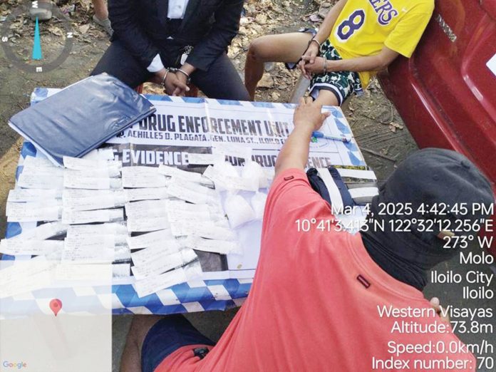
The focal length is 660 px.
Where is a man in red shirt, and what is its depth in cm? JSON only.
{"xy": [332, 281], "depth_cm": 155.2}
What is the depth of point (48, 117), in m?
2.024
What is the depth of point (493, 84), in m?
2.204
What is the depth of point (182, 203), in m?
1.947
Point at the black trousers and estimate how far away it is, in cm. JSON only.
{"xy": [202, 80], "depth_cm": 259.4}
